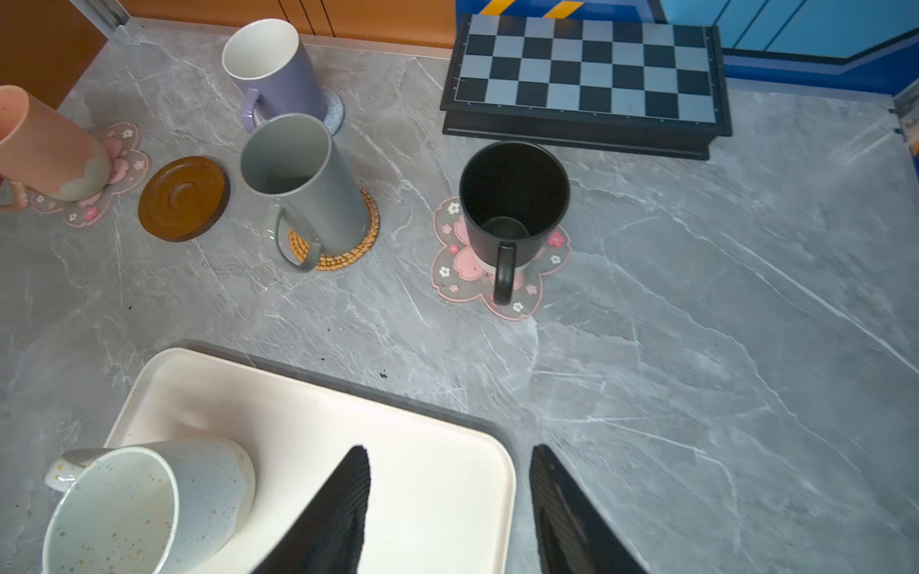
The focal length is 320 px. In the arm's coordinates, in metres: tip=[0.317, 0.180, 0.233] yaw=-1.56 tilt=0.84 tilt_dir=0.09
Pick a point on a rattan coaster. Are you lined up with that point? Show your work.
Rattan coaster: at (330, 264)
Going straight down, the gripper lands at: (466, 427)
Gap right in the picture: about -0.147 m
Gap up in the picture: about 0.157 m
Picture right, in the arm's axes = (cos(yaw), sin(yaw)) = (cos(-1.56), sin(-1.56)) = (0.011, -1.000)
Picture up, in the arm's axes = (-sin(yaw), cos(yaw)) = (1.000, 0.011)
Move = gap right * picture right + gap up * picture up = -0.147 * (0.011, -1.000) + 0.157 * (1.000, 0.011) = (0.155, 0.149) m
New position = tip + move = (0.317, 0.180) + (0.155, 0.149) = (0.472, 0.329) m
Length of the move = sqrt(0.155^2 + 0.149^2) = 0.215 m
Lined up (within 0.02 m)? 0.215 >= 0.02, so no
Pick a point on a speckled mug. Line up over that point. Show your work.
Speckled mug: at (154, 505)
Going straight down, the gripper lands at: (466, 427)
Gap right in the picture: about -0.270 m
Gap up in the picture: about -0.057 m
Picture right, in the arm's axes = (cos(yaw), sin(yaw)) = (cos(-1.56), sin(-1.56)) = (0.011, -1.000)
Picture up, in the arm's axes = (-sin(yaw), cos(yaw)) = (1.000, 0.011)
Move = gap right * picture right + gap up * picture up = -0.270 * (0.011, -1.000) + (-0.057) * (1.000, 0.011) = (-0.060, 0.269) m
New position = tip + move = (0.317, 0.180) + (-0.060, 0.269) = (0.257, 0.449) m
Length of the move = sqrt((-0.060)^2 + 0.269^2) = 0.276 m
Lined up to begin with (within 0.02 m)? 0.276 >= 0.02, so no
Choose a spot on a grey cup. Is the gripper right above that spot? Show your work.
Grey cup: at (295, 170)
Going straight down, the gripper lands at: (466, 427)
Gap right in the picture: about -0.158 m
Gap up in the picture: about 0.217 m
Picture right, in the arm's axes = (cos(yaw), sin(yaw)) = (cos(-1.56), sin(-1.56)) = (0.011, -1.000)
Picture up, in the arm's axes = (-sin(yaw), cos(yaw)) = (1.000, 0.011)
Move = gap right * picture right + gap up * picture up = -0.158 * (0.011, -1.000) + 0.217 * (1.000, 0.011) = (0.215, 0.160) m
New position = tip + move = (0.317, 0.180) + (0.215, 0.160) = (0.532, 0.340) m
Length of the move = sqrt(0.215^2 + 0.160^2) = 0.268 m
Lined up (within 0.02 m)? 0.268 >= 0.02, so no
